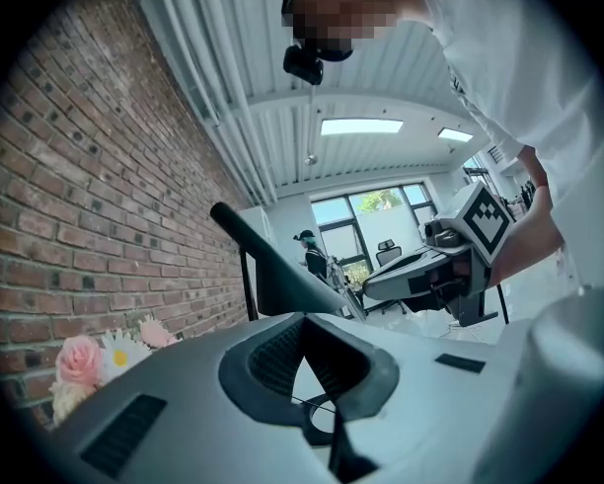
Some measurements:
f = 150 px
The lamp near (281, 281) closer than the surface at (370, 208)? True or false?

true

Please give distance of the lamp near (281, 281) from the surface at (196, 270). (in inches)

They're about 31.8 inches apart.

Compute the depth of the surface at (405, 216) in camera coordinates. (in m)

It's 3.358 meters away.

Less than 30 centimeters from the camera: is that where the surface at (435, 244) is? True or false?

true

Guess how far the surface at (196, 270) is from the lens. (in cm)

The camera is 76.6 centimeters from the surface at (196, 270).

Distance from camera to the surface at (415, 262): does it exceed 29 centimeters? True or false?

false

